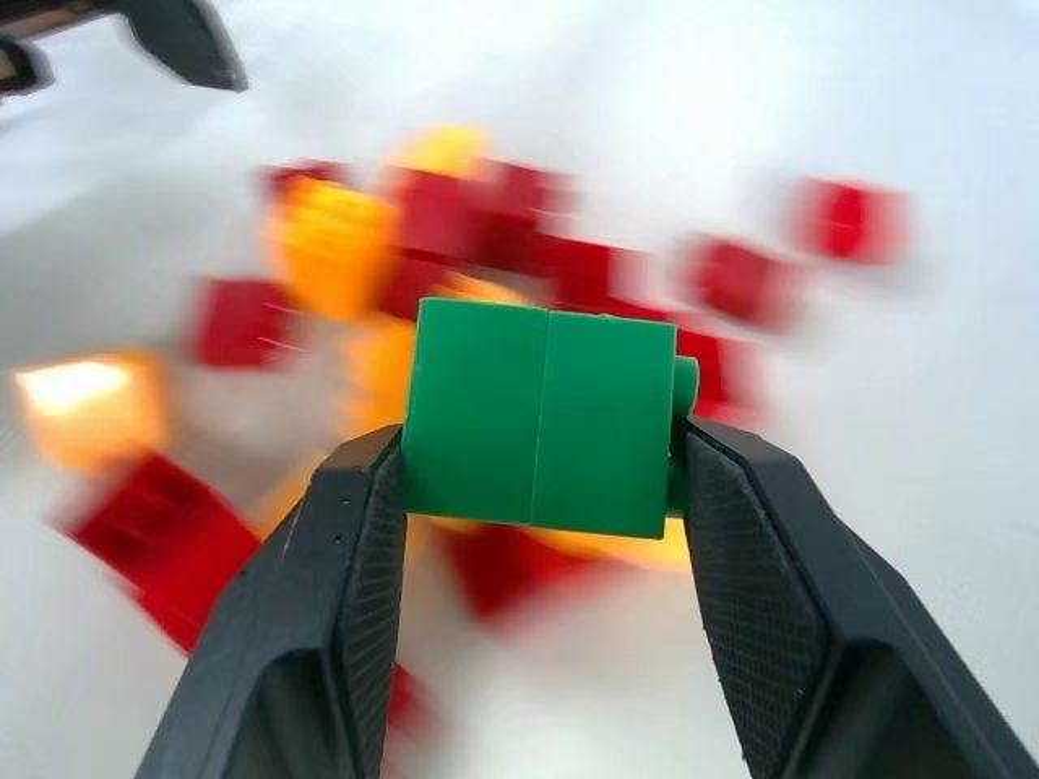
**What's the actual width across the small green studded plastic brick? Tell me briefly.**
Around 0.038 m across.

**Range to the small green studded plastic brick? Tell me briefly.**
I'd say 0.092 m.

